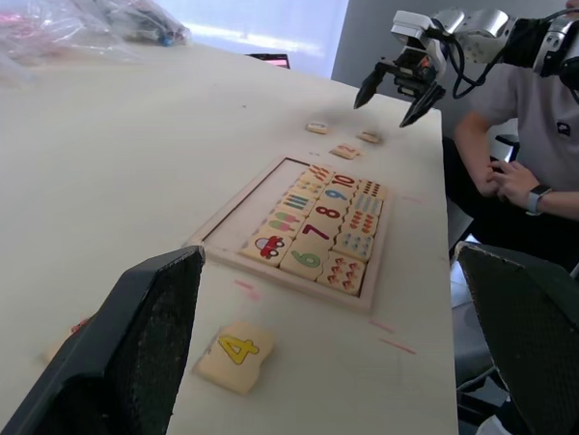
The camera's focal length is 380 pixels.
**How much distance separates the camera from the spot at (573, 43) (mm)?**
403 mm.

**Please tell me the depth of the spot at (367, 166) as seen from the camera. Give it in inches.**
17.8 in.

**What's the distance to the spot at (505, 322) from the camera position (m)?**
0.081 m.

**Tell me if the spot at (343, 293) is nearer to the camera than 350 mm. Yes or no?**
Yes.

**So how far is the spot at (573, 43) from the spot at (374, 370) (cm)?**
43.0 cm.

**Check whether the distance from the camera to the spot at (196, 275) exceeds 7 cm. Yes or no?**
Yes.

